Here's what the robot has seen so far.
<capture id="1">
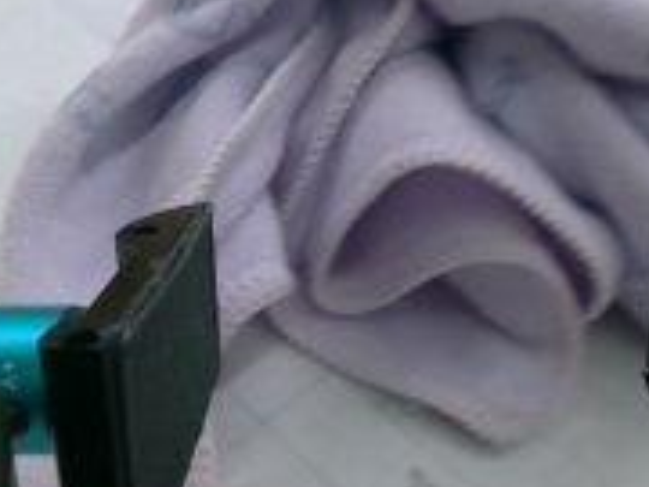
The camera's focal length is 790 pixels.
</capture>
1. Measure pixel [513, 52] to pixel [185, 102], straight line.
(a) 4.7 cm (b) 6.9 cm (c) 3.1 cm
b
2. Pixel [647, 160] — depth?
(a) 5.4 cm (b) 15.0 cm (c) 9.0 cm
b
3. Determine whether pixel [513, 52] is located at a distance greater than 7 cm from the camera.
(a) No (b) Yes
b
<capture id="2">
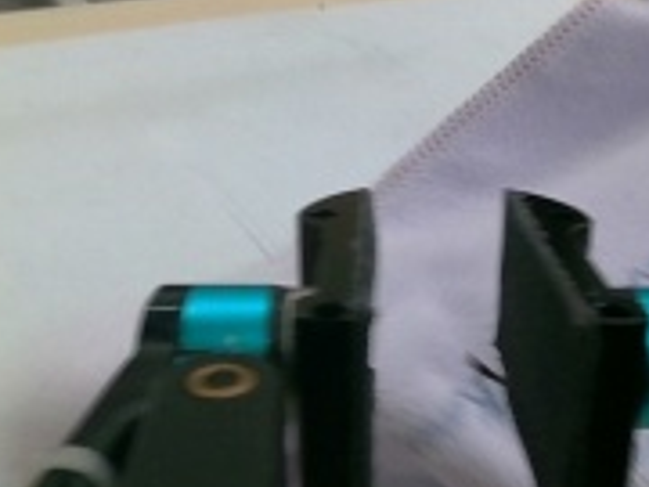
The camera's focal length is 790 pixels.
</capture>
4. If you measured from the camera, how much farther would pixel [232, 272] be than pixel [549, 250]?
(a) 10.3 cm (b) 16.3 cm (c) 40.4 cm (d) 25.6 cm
b
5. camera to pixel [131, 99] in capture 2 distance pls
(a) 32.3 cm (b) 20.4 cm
a
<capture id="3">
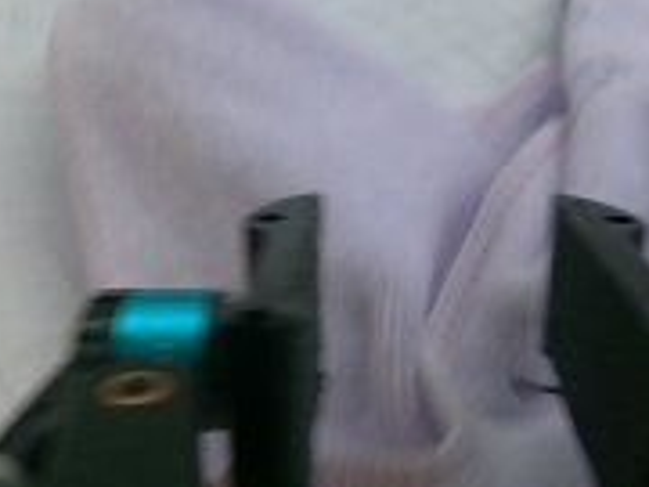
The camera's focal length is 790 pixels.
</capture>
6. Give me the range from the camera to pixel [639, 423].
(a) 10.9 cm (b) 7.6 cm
b
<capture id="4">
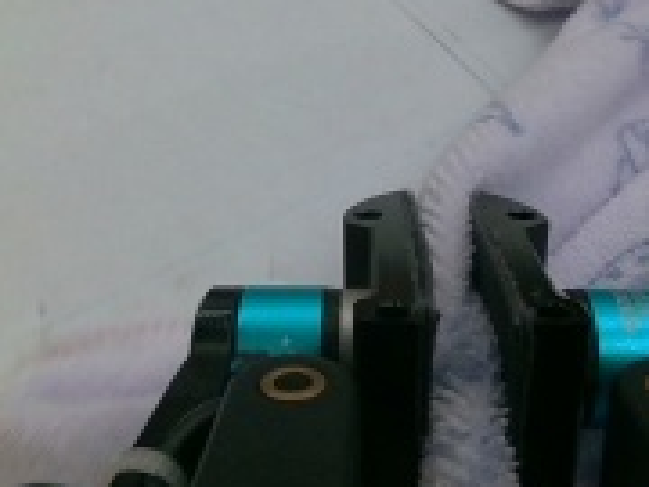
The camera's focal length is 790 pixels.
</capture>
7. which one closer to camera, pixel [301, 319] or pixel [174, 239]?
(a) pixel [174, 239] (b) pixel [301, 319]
b
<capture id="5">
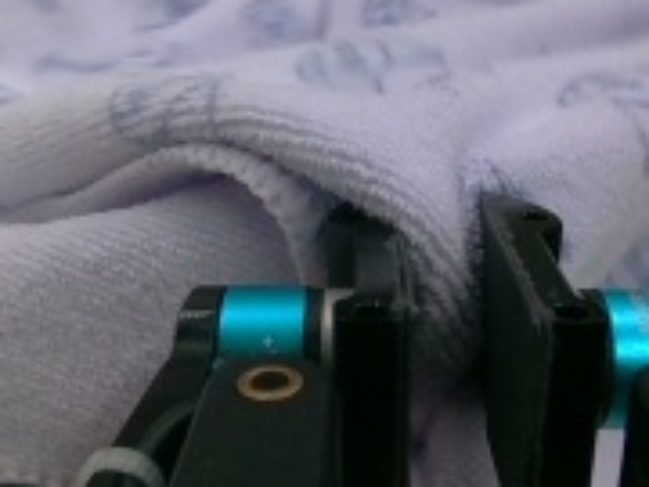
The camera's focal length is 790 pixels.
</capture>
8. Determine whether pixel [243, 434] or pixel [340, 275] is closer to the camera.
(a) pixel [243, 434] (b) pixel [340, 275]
a
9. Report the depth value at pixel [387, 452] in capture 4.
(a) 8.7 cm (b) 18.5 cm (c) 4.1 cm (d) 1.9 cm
a
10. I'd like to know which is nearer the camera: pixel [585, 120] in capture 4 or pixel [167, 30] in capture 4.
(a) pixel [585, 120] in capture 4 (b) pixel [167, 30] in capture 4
a
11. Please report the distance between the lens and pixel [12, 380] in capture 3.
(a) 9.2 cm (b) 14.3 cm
b
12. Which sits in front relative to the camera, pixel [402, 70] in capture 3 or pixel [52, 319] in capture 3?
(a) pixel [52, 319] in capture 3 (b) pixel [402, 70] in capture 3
a
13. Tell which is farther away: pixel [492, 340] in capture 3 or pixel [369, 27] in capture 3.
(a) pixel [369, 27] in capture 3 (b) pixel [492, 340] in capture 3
a
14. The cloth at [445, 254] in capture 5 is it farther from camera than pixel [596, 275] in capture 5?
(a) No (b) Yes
a
